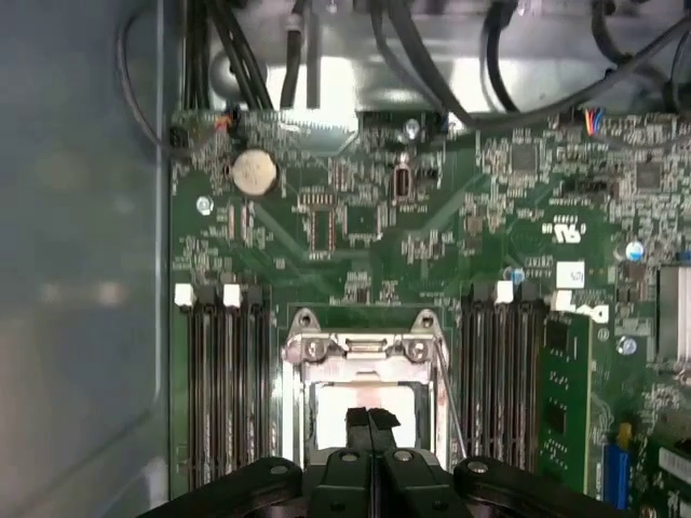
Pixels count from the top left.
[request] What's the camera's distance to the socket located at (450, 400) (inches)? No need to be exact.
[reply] 8in
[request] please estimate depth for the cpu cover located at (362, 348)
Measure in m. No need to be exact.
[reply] 0.19m
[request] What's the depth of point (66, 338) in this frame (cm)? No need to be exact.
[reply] 13cm
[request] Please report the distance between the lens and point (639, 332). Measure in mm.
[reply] 197mm
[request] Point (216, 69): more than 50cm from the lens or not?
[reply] no
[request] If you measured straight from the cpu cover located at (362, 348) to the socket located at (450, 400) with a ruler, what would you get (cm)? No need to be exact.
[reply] 5cm
